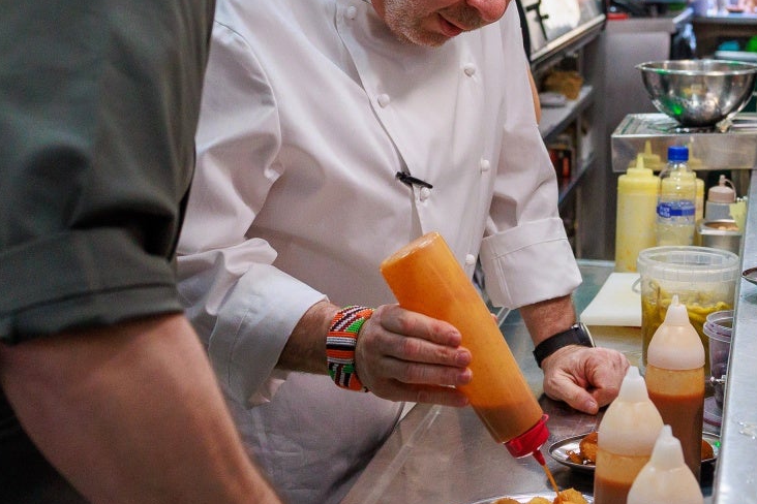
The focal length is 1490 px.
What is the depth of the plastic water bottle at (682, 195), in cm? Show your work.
Endpoints: (684, 145), (668, 246)
Actual size ≈ 18.7 cm
Apparent size = sqrt((684 - 668)^2 + (246 - 145)^2) = 102 px
Depth = focal length * actual size / apparent size = 1490 * 18.7 / 102 = 273.2 cm
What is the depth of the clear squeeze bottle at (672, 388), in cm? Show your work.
Endpoints: (686, 307), (686, 465)
Actual size ≈ 16.6 cm
Apparent size = 465 - 307 = 158 px
Depth = focal length * actual size / apparent size = 1490 * 16.6 / 158 = 156.5 cm
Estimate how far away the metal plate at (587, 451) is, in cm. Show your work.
Endpoints: (549, 451), (716, 462)
Actual size ≈ 20.7 cm
Apparent size = sqrt((716 - 549)^2 + (462 - 451)^2) = 167 px
Depth = focal length * actual size / apparent size = 1490 * 20.7 / 167 = 184.7 cm
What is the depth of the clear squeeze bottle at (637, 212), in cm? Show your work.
Endpoints: (640, 152), (634, 271)
Actual size ≈ 23.3 cm
Apparent size = sqrt((640 - 634)^2 + (271 - 152)^2) = 119 px
Depth = focal length * actual size / apparent size = 1490 * 23.3 / 119 = 291.7 cm
